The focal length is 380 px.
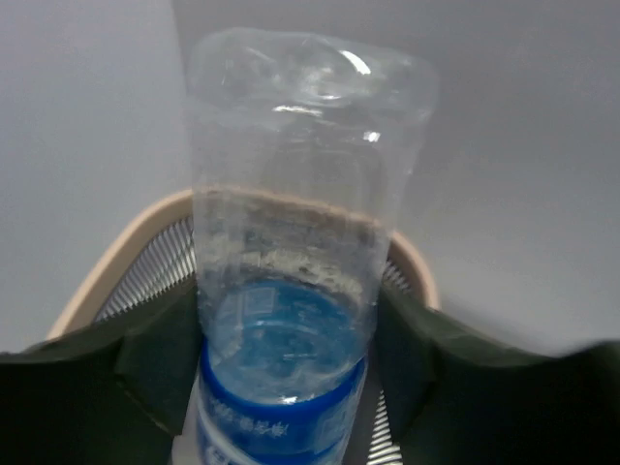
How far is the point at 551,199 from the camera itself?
0.398 meters

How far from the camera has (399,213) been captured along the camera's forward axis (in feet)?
1.711

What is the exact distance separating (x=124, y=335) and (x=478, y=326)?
623mm

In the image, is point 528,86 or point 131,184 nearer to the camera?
point 528,86

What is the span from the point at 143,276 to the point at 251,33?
11.87 inches

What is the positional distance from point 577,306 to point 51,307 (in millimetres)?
675

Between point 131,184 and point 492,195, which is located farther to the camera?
point 131,184

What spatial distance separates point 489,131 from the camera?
1.252 feet

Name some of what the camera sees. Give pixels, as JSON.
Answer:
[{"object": "blue-labelled bottle", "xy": [300, 223]}]

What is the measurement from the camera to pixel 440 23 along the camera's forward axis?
0.337 m

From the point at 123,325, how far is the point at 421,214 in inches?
18.19

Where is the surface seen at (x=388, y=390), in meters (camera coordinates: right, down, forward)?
(0.026, 0.047, 0.115)

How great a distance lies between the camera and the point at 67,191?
0.433 metres

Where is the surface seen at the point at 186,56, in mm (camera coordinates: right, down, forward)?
(-156, -241, 506)

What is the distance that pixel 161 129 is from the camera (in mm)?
533

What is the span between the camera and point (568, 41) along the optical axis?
0.301 metres

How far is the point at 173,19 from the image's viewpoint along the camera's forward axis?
467 millimetres

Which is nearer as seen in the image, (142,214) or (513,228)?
(142,214)
